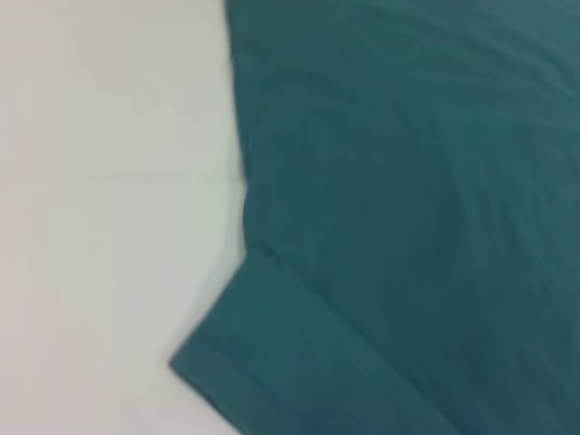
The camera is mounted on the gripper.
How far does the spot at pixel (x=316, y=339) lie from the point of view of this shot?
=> 27.7 cm
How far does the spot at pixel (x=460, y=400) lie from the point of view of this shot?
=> 27.7 cm
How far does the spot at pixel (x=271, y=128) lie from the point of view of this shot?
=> 37.2 cm
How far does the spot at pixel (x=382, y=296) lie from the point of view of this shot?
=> 30.5 cm
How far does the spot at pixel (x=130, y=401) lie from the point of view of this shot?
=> 24.7 cm
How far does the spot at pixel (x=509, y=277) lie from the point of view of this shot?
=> 33.3 cm
